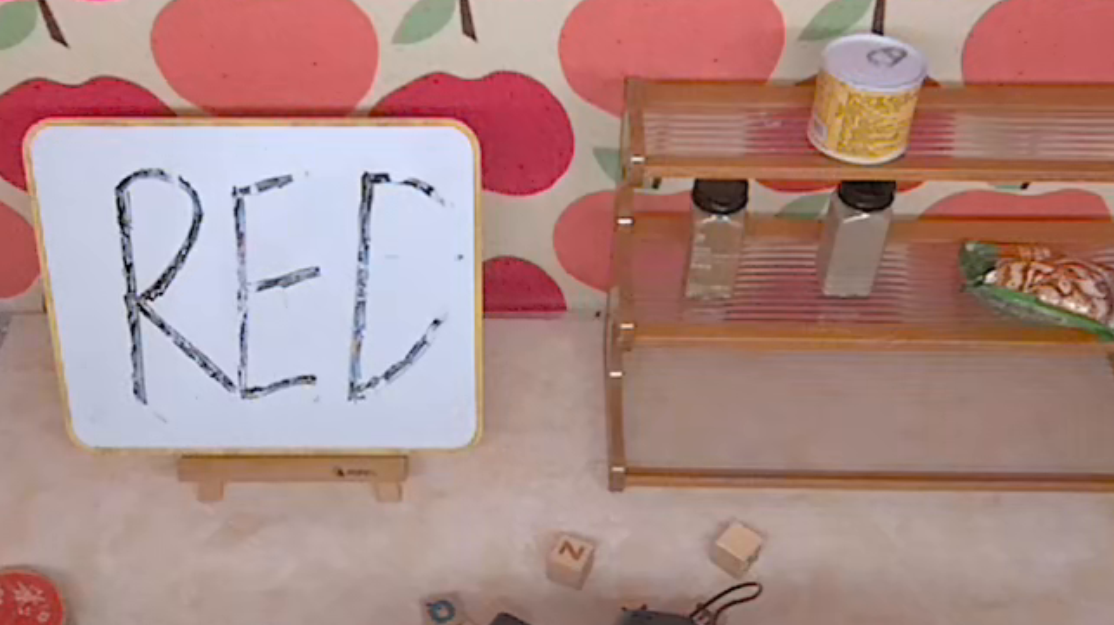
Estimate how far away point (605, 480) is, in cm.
110.5
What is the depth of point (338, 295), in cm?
100.7
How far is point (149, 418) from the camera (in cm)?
104.9
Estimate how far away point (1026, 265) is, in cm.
97.4
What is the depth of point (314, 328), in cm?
101.7
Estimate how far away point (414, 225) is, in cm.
97.8
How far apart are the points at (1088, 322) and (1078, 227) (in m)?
0.258
